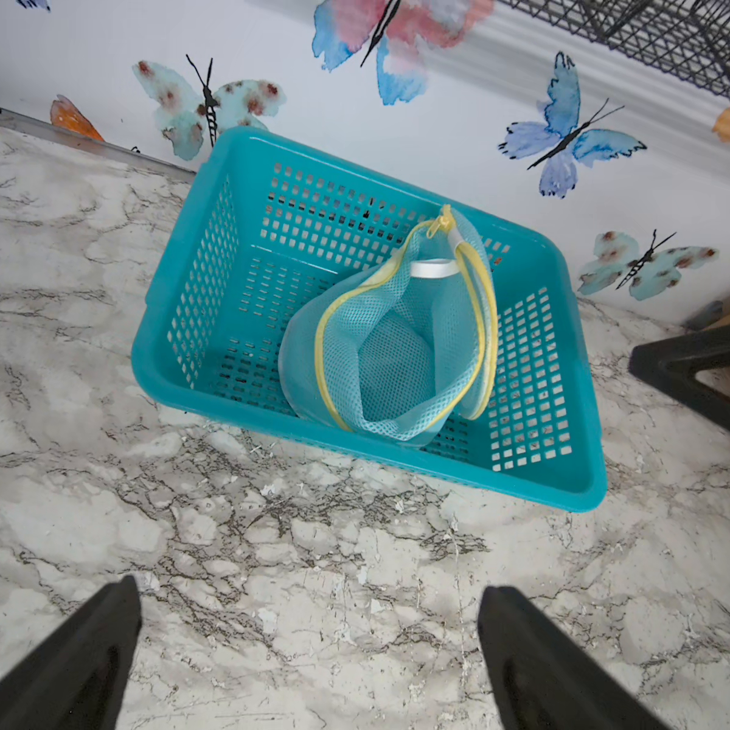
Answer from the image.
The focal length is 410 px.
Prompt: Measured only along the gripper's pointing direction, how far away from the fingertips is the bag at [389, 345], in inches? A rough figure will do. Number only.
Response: 13

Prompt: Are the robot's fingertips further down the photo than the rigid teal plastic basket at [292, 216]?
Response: Yes

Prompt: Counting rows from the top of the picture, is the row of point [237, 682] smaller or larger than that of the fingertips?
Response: Larger

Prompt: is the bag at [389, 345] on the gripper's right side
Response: Yes

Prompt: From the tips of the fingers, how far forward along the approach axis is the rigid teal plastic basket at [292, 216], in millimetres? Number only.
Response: 378

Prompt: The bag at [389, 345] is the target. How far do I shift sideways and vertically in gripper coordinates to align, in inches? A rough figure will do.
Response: 3 to the right, then 3 down

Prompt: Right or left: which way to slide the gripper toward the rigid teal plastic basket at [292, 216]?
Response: left

